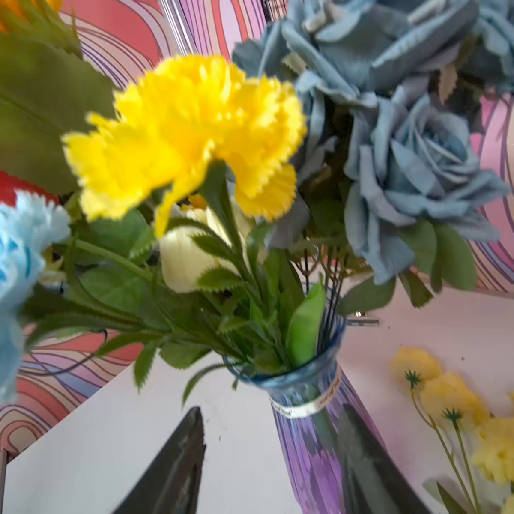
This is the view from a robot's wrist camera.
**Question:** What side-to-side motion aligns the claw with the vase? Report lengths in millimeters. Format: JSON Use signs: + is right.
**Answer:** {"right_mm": 25}

